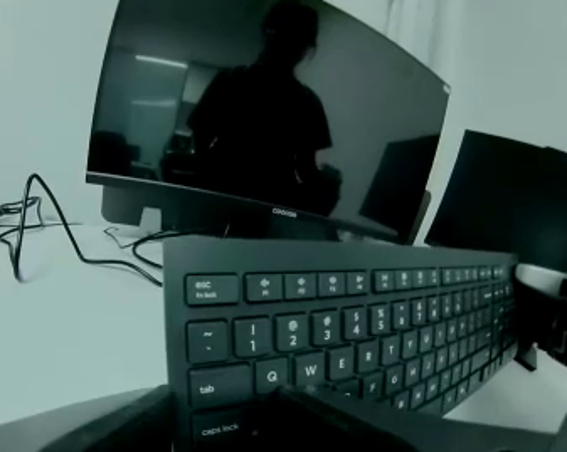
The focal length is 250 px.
**How much distance separates the camera from the spot at pixel [9, 274]?**
0.182m

**Is the spot at pixel [133, 197] nearer than 0.18m to the camera or not?**
no

**how far is the spot at pixel [133, 197] from the spot at pixel [317, 222] in real life**
0.332m

**In this picture, how far from the camera is the spot at pixel [290, 224]?**
0.566m

**For this image, determine the depth of the spot at pixel [317, 222].**
0.459m

**Depth of the spot at pixel [14, 152] from the viewer?**
0.351m

